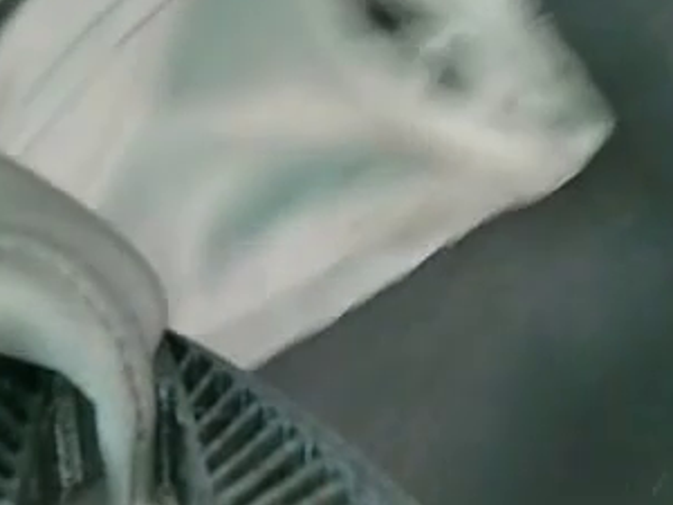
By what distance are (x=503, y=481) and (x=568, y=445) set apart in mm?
17

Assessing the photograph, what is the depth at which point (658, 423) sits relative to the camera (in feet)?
0.788

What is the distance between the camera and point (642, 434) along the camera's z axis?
241 millimetres

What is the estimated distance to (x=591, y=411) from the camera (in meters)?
0.241

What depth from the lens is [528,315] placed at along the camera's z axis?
0.239m

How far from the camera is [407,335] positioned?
24.1cm

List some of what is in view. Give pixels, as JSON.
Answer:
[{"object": "grey shirt", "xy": [254, 70]}]

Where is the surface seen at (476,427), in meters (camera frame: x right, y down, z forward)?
(0.032, 0.041, 0.243)

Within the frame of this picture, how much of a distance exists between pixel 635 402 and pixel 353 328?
6.6 cm

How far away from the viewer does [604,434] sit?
24.1 cm

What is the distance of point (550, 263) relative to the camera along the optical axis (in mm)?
238

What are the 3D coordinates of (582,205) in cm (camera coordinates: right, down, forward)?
(5.5, -1.1, 23.6)

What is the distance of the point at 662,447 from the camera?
0.241 meters

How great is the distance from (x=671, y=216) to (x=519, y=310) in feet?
0.129
